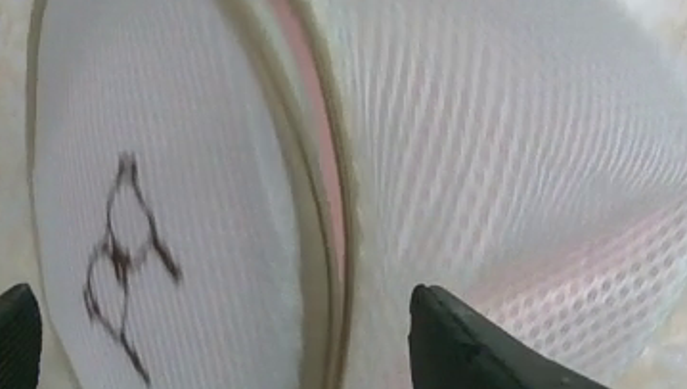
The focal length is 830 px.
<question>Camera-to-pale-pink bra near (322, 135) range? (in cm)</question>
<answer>roughly 15.8 cm</answer>
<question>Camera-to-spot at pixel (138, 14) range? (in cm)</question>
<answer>roughly 18.0 cm</answer>
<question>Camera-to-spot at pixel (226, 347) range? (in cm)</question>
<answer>roughly 17.7 cm</answer>
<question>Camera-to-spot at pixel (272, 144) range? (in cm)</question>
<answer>roughly 16.0 cm</answer>
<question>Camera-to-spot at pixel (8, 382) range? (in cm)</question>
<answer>roughly 11.9 cm</answer>
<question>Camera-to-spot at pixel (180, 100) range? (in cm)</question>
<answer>roughly 17.5 cm</answer>
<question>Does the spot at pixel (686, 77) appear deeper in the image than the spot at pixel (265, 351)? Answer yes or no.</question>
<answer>yes</answer>
